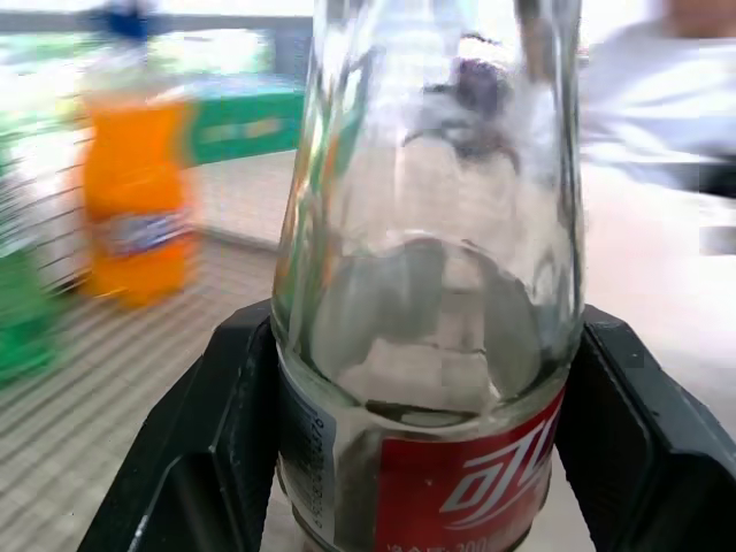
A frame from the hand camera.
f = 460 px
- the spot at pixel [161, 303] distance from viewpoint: 29.2 cm
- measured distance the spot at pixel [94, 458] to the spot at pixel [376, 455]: 18.8 cm
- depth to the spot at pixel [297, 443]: 7.0 cm
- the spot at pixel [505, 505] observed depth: 6.7 cm
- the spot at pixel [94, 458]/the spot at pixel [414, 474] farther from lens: the spot at pixel [94, 458]
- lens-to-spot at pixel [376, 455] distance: 6.2 cm
